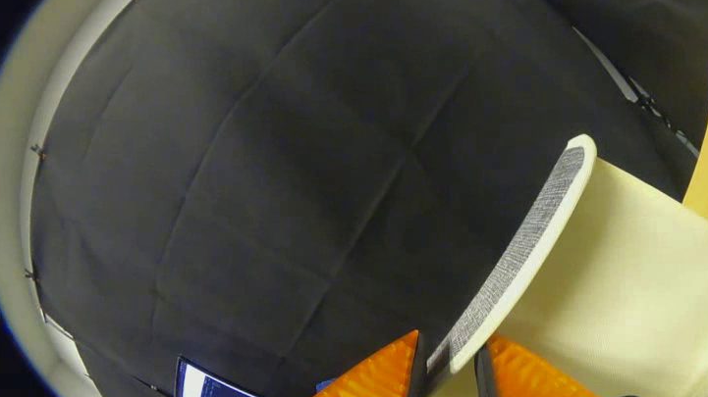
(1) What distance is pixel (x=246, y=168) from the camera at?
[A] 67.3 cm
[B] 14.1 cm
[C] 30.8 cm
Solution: [A] 67.3 cm
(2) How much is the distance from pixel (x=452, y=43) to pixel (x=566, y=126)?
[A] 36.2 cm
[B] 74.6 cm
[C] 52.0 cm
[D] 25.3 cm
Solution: [A] 36.2 cm
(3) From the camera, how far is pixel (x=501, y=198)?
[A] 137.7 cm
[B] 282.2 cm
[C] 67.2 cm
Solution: [C] 67.2 cm
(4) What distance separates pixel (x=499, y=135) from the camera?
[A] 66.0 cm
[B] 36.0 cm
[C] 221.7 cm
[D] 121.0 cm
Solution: [A] 66.0 cm
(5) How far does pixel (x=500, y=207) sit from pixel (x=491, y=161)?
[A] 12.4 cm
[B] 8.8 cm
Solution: [A] 12.4 cm
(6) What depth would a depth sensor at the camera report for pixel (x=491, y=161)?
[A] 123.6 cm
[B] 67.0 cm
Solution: [B] 67.0 cm
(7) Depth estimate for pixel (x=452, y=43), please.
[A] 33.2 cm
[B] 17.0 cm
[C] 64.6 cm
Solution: [C] 64.6 cm
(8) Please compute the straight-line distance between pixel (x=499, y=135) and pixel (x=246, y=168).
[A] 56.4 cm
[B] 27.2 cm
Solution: [A] 56.4 cm
